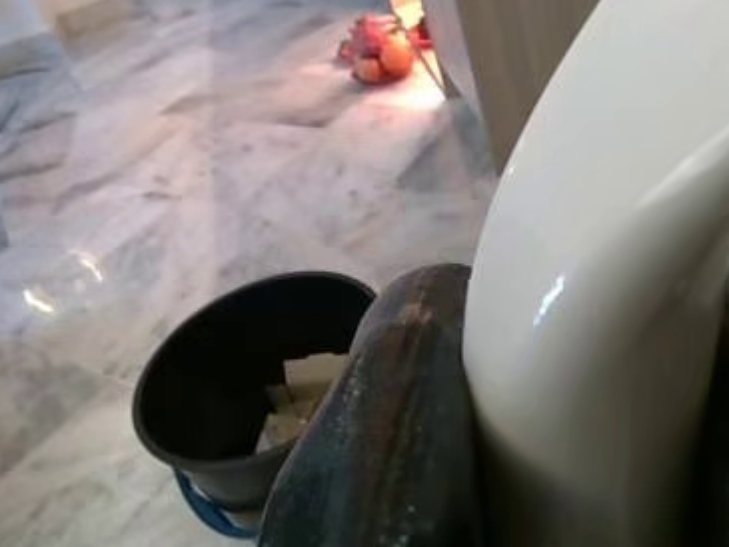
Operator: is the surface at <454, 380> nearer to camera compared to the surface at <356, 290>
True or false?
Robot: True.
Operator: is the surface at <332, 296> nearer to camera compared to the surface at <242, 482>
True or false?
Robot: False.
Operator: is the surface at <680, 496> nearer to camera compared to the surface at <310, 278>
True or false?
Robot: True.
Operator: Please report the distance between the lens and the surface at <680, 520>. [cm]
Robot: 6.8 centimetres.
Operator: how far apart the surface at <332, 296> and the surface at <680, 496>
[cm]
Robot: 89.5 centimetres.
